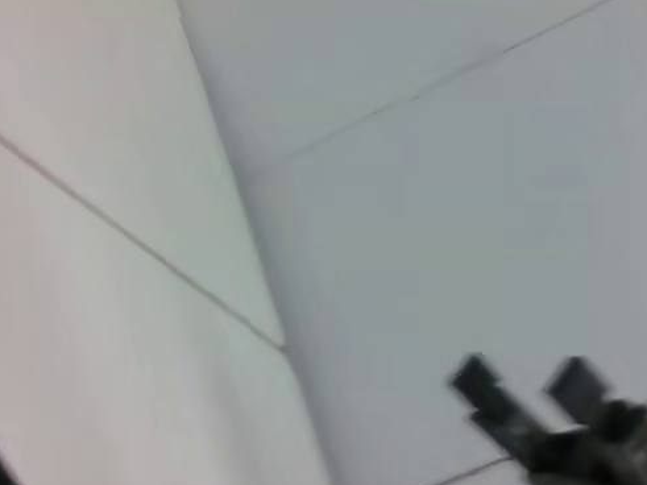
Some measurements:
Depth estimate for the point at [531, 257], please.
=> 76.0 cm
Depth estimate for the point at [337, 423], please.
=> 76.2 cm
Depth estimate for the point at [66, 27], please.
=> 54.2 cm
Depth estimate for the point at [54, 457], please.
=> 31.1 cm
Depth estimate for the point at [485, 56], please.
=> 84.3 cm
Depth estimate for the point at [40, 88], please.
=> 45.6 cm
